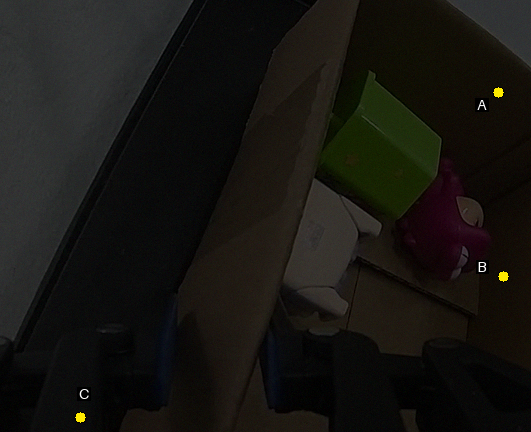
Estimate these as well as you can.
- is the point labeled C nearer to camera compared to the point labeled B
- yes
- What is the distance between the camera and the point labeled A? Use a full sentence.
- The z-distance from the camera to the point labeled A is 22.4 cm.
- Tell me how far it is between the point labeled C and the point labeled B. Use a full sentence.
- From the point labeled C to the point labeled B it is 22.6 cm.
